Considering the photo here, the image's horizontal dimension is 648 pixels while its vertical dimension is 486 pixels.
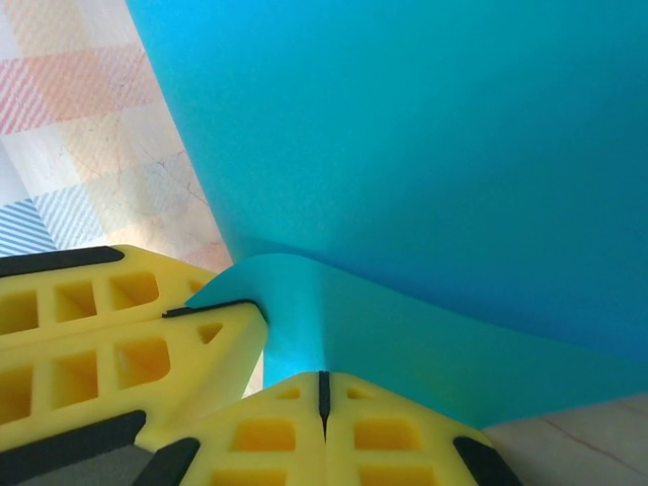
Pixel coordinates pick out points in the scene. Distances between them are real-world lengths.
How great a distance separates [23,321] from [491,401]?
9.6cm

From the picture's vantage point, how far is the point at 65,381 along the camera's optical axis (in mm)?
77

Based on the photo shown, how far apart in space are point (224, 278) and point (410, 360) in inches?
1.82

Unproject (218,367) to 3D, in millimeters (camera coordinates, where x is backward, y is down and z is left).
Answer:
(-84, 26, 21)

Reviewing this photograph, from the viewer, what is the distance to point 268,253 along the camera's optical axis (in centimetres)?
9.1

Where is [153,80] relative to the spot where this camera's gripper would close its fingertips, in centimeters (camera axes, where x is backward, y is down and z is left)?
(-0.8, -7.7, 4.4)

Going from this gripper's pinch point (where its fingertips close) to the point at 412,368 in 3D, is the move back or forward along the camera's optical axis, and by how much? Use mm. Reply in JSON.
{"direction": "back", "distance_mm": 23}

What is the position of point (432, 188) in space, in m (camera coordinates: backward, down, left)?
(-0.052, -0.007, -0.015)

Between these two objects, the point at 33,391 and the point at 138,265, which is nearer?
the point at 33,391

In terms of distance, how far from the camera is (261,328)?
98 millimetres

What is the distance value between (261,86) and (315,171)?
0.018m

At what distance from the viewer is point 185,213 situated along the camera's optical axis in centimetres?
12.2

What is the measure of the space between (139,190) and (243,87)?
0.093 meters

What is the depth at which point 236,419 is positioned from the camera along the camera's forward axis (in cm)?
6.9

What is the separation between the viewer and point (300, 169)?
0.230 ft

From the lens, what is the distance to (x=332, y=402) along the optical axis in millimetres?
75

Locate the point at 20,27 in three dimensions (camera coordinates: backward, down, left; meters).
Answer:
(-0.178, -0.098, 0.135)

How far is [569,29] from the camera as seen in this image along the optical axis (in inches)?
1.36

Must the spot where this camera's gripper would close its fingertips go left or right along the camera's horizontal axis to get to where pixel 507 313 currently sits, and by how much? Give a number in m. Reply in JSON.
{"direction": "right", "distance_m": 0.023}

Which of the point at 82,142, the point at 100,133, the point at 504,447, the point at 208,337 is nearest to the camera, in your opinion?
the point at 504,447

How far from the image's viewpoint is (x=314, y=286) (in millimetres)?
81

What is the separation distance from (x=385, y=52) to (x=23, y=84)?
264 mm

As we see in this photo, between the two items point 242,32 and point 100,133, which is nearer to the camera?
point 242,32

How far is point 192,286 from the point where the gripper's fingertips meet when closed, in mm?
42

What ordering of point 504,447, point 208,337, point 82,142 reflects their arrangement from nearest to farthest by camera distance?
1. point 504,447
2. point 208,337
3. point 82,142

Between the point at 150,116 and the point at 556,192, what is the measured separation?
106 mm

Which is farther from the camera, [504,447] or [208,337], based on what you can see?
[208,337]
